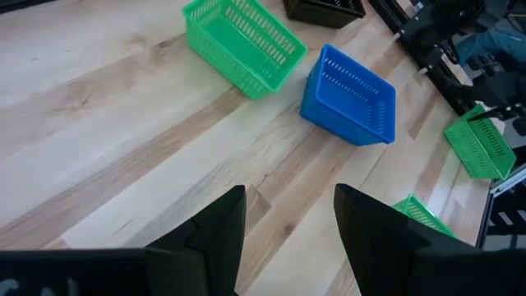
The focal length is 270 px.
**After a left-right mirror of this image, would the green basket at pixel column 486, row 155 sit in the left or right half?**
left

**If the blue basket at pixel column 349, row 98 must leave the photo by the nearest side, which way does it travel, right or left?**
right

